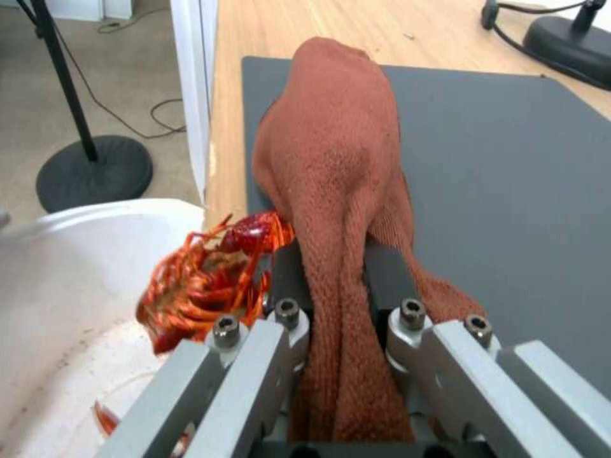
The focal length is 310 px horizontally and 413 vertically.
<question>I need to know which is nearer the camera, pixel (133, 41) or pixel (97, 95).
A. pixel (133, 41)
B. pixel (97, 95)</question>
<answer>B. pixel (97, 95)</answer>
<question>How distant is pixel (540, 371) from pixel (200, 304)?
A. 116 mm
B. 67 mm</question>
<answer>A. 116 mm</answer>
<question>Give me the depth of pixel (50, 179).
A. 282 mm
B. 1216 mm
C. 136 mm
D. 585 mm</question>
<answer>B. 1216 mm</answer>
<question>Estimate how far from the lens pixel (400, 352) is.
A. 89 mm
B. 22 mm
C. 11 mm
D. 44 mm</question>
<answer>A. 89 mm</answer>
